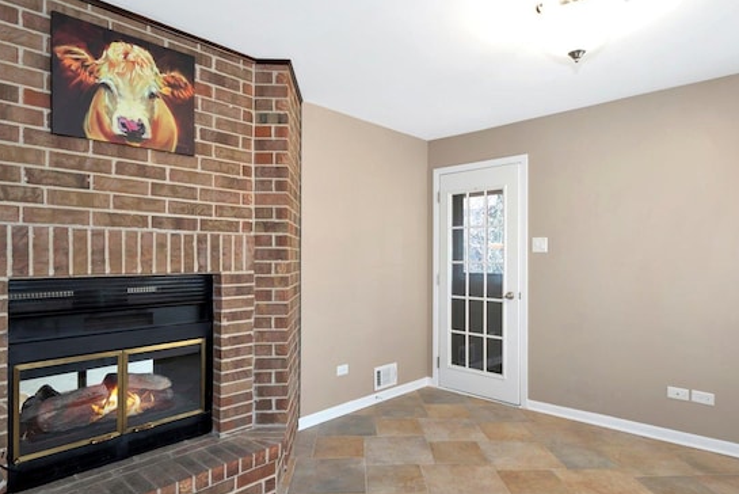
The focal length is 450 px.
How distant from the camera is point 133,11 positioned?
2.14 metres

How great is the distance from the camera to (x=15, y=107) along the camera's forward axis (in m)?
1.82

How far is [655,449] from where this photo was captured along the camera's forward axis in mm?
2935

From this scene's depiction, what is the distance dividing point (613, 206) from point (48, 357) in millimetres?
3613

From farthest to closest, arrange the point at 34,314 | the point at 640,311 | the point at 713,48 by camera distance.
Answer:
the point at 640,311 → the point at 713,48 → the point at 34,314

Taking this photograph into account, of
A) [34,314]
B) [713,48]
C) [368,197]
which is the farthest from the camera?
[368,197]

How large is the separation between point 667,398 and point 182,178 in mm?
3417

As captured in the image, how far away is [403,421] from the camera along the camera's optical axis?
3.46 metres

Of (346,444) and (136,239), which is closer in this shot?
(136,239)

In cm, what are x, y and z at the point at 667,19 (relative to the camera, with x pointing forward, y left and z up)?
(218, -146, 111)

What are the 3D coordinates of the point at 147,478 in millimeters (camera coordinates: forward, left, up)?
(2023, 1001, -1041)

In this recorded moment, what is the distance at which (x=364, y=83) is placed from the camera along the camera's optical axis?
9.93 feet

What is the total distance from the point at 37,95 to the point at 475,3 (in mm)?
1954

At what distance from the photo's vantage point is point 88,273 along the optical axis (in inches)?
79.1

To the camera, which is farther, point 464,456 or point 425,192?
point 425,192

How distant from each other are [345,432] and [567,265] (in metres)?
2.16

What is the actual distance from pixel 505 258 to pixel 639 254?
1.03 m

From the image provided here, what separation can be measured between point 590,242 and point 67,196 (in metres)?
3.39

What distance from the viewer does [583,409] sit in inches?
136

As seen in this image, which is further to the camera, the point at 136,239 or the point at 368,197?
the point at 368,197

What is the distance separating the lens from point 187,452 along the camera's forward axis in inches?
90.2

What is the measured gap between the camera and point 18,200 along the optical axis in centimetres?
183

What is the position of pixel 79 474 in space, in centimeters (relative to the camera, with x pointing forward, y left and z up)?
(205, 132, -103)
